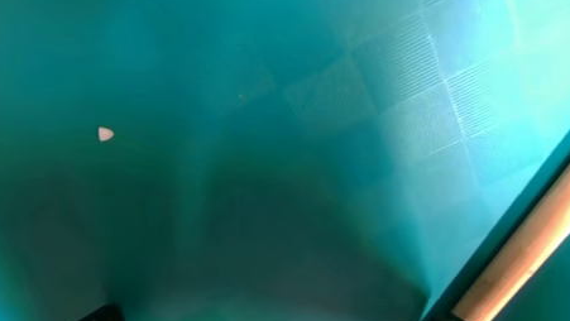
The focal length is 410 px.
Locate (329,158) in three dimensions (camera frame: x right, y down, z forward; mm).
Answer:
(8, 0, 77)

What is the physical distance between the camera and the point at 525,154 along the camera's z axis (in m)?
0.078

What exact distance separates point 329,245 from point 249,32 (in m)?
0.046

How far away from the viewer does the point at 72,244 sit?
0.083 metres

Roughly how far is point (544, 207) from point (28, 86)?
0.322ft

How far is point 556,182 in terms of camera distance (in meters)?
0.081

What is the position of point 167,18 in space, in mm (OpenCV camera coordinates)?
(-18, -22, 63)

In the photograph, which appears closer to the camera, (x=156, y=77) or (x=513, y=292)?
(x=156, y=77)

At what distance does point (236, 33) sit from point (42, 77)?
1.29 inches

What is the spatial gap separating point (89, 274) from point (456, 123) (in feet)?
0.266

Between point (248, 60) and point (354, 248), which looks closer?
point (248, 60)

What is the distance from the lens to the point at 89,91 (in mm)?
68

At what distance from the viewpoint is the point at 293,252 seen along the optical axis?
0.286 ft

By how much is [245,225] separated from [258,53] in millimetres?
35

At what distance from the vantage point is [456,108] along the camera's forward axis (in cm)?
7.3

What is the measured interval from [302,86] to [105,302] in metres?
0.067

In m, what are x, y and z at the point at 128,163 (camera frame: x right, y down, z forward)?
(-0.029, 0.001, 0.075)

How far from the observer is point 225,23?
0.210 feet

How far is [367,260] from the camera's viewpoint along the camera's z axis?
0.089 metres

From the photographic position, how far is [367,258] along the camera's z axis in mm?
89
